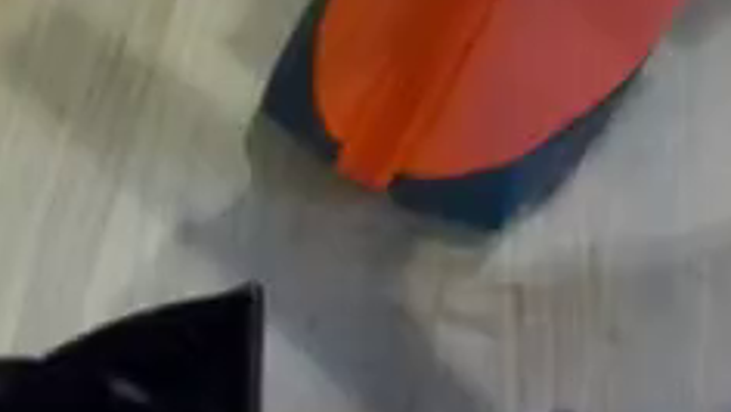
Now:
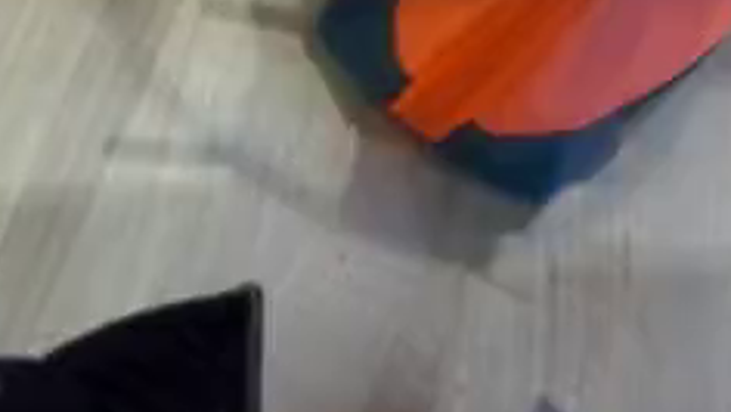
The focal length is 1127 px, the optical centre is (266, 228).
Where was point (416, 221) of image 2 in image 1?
[380, 277]
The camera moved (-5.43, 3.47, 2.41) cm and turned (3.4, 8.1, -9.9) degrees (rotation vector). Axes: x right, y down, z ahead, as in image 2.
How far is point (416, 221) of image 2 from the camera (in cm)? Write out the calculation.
Match in image 1: (380, 277)
Lens distortion: small
Without the rotation = (380, 277) rotated by (-3.4, -8.1, 9.9) degrees = (205, 349)
Parallax in x = 205 - 416 = -211 px
Pixels from centre = 205 - 266 = -61 px
Depth = (focal length * move right - pixels from centre * move ahead) / parallax = (1127 * (-5.43) - (-61) * 2.41) / (-211) = (-6119.61 - (-147.01)) / (-211) = -5972.6 / (-211) = 28.3 cm
